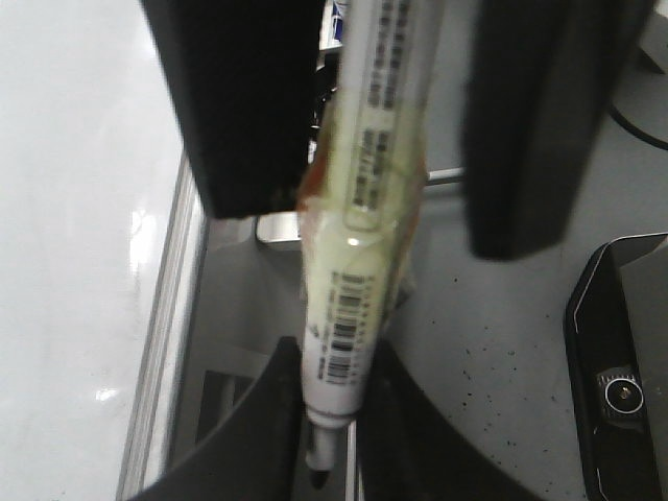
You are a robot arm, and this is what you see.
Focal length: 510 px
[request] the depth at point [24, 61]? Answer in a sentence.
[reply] Along the camera's viewing axis, point [24, 61] is 28.4 centimetres out.
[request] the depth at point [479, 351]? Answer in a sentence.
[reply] Along the camera's viewing axis, point [479, 351] is 101.8 centimetres out.
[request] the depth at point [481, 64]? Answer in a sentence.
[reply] Along the camera's viewing axis, point [481, 64] is 6.1 centimetres out.
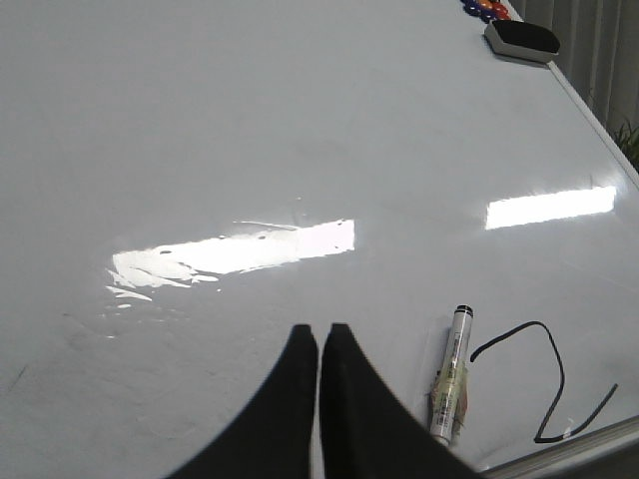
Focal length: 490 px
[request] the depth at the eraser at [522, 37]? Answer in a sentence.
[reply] Along the camera's viewing axis, the eraser at [522, 37] is 71.4 centimetres out.
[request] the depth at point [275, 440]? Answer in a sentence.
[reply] Along the camera's viewing axis, point [275, 440] is 6.9 centimetres out.
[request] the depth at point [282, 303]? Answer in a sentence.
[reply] Along the camera's viewing axis, point [282, 303] is 38.3 centimetres out.
